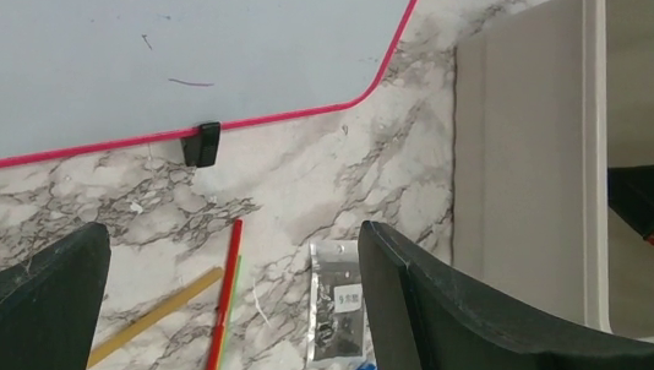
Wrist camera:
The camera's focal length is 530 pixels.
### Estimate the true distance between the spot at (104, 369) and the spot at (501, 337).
Roughly 302 millimetres.

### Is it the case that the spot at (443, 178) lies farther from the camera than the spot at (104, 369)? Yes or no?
Yes.

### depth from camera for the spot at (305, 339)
Roughly 408 millimetres.

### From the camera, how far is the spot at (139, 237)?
Roughly 328 millimetres.

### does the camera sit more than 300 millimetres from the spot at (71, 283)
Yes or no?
No.

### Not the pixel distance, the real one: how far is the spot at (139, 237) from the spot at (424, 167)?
Roughly 271 millimetres.

